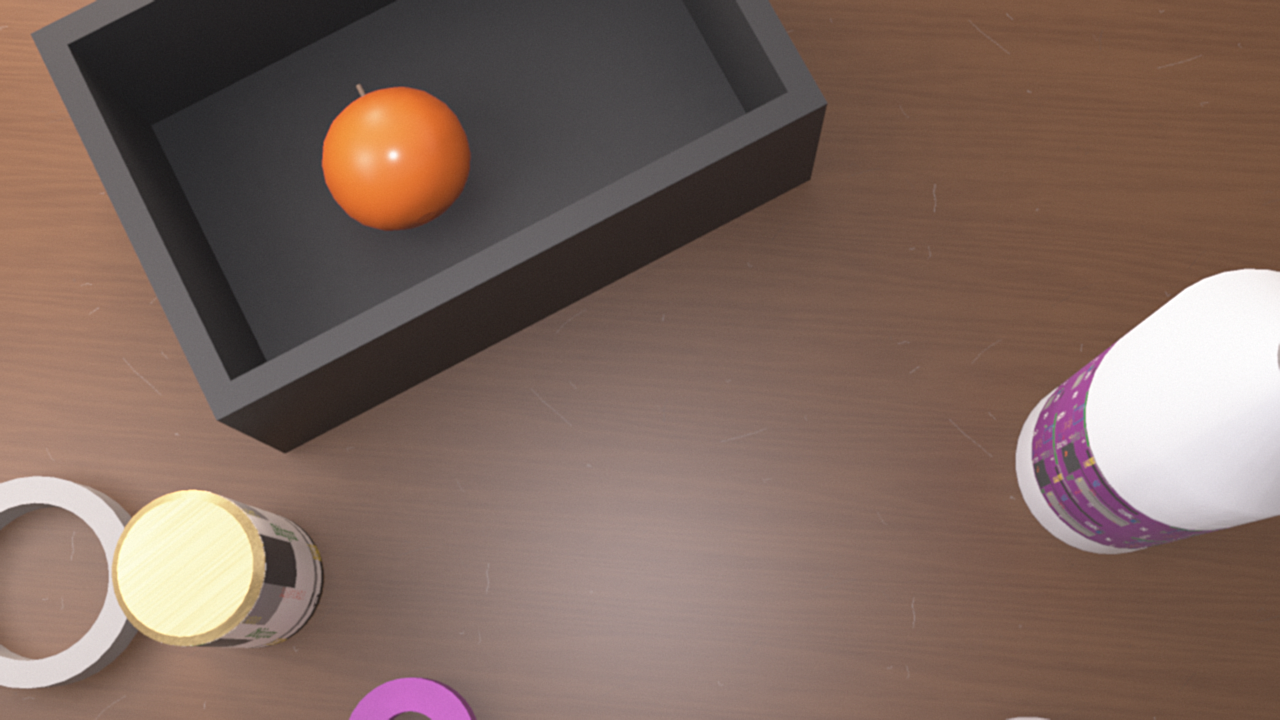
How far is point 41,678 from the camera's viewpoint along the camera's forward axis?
80.1 centimetres

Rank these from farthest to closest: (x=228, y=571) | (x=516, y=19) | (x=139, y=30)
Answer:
(x=516, y=19)
(x=139, y=30)
(x=228, y=571)

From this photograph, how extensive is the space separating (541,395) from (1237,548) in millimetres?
349

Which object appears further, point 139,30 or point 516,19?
point 516,19

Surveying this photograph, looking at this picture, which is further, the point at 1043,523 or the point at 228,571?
the point at 1043,523

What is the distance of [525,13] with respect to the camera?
87.3 cm

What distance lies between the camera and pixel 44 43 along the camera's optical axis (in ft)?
2.48

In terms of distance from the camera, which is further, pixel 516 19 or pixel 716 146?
pixel 516 19

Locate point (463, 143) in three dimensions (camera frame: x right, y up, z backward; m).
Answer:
(-0.086, 0.105, -0.814)

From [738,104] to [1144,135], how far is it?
0.21m

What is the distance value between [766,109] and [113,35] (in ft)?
0.99

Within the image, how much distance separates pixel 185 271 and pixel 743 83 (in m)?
0.28

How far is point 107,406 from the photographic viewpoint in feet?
2.78

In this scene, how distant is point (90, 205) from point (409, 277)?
17.3cm

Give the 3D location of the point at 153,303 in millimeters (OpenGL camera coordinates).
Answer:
(-249, 29, -856)

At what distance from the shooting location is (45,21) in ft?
2.90

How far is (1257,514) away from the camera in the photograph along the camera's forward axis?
1.943 ft

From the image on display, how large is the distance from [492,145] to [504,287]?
0.437 ft

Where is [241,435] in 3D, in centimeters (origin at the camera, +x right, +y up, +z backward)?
(-20.1, -3.8, -84.2)

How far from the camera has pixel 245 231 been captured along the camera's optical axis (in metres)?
0.86

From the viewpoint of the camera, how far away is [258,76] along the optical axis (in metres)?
0.87

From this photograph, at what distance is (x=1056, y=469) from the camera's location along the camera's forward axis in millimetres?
738

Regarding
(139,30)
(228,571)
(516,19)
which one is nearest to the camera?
(228,571)
